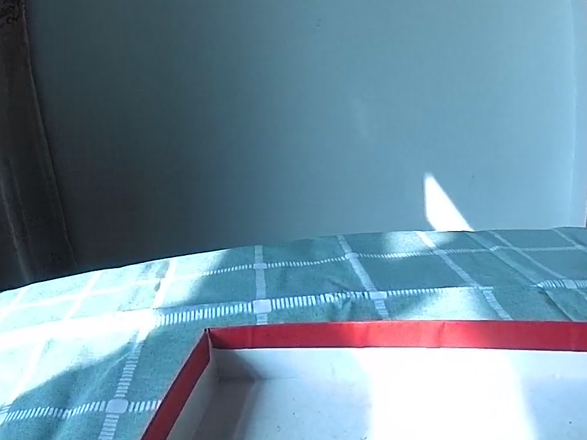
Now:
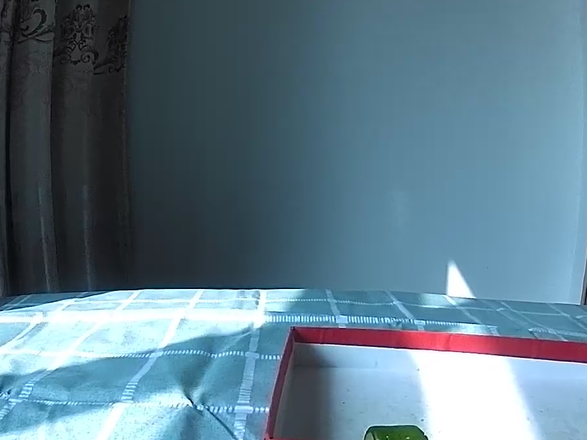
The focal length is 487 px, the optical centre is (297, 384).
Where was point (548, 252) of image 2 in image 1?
[543, 156]
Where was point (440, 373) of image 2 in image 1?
[405, 415]
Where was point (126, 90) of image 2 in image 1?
[30, 39]
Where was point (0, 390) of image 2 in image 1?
out of view
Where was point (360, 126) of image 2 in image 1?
[299, 29]
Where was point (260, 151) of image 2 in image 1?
[186, 75]
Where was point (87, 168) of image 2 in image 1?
out of view
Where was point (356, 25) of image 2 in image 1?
out of view
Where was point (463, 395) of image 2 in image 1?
out of view
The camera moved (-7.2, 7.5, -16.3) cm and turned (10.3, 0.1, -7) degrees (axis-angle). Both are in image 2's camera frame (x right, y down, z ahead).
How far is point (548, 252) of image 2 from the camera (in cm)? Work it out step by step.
Match in image 1: (543, 156)
Lens distortion: too large to triangulate
Depth by eye ≈ 104.9 cm
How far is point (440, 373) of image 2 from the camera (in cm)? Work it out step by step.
Match in image 1: (405, 415)
Lens distortion: small
With the camera's turn undone = (405, 415) rotated by (-10.3, -0.1, 7) degrees = (397, 518)
Parallax in y = 518 - 373 = 145 px
Pixels from centre = 518 - 384 = 134 px
Depth = (focal length × move down - pixels from centre × move ahead) / parallax = (487 × 7.5 - 134 × (-16.3)) / 145 = (3652.5 - (-2184.2)) / 145 = 5836.7 / 145 = 40.3 cm
